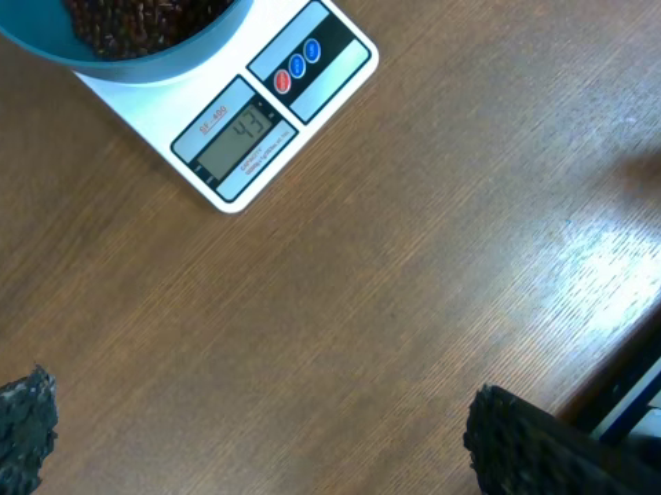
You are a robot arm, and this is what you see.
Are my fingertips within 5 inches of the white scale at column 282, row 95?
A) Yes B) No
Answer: B)
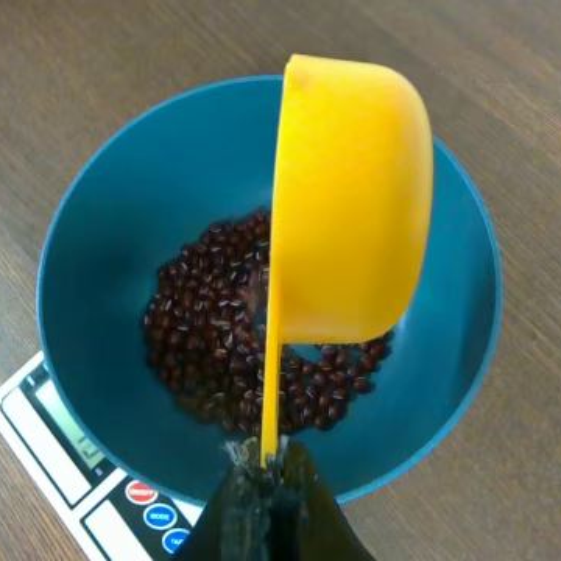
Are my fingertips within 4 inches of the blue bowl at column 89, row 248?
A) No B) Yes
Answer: A)
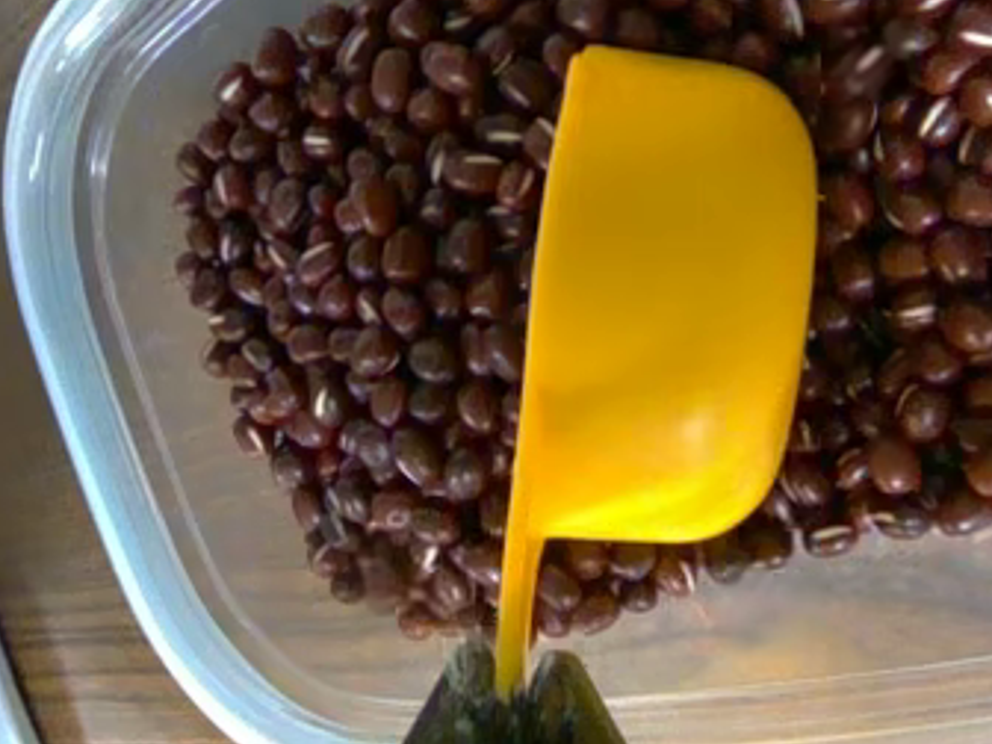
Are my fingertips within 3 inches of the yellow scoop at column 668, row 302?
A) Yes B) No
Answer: A)
